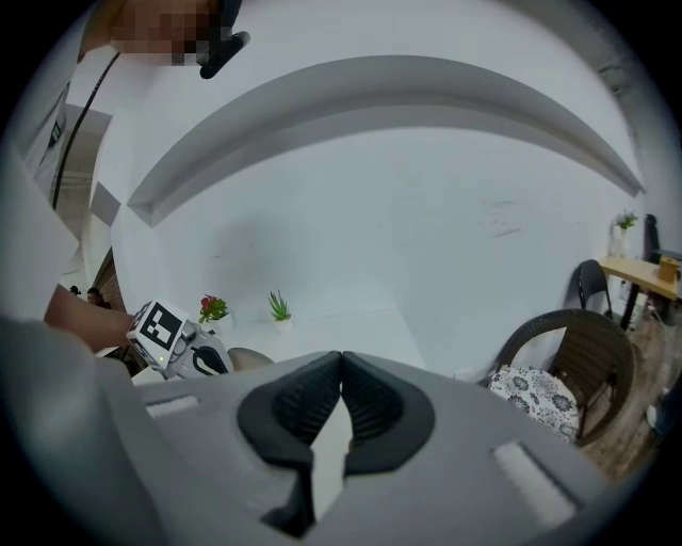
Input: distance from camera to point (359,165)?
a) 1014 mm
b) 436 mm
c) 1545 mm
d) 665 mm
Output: b)
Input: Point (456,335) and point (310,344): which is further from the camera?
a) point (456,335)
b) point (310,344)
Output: a)
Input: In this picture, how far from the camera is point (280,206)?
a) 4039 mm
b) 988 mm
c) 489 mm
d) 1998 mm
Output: c)
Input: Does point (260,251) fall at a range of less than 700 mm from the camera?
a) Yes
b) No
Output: a)
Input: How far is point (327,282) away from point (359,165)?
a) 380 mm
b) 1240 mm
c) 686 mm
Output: a)
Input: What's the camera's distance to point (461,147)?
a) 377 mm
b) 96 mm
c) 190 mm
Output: a)
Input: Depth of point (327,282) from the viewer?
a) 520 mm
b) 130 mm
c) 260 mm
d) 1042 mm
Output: a)
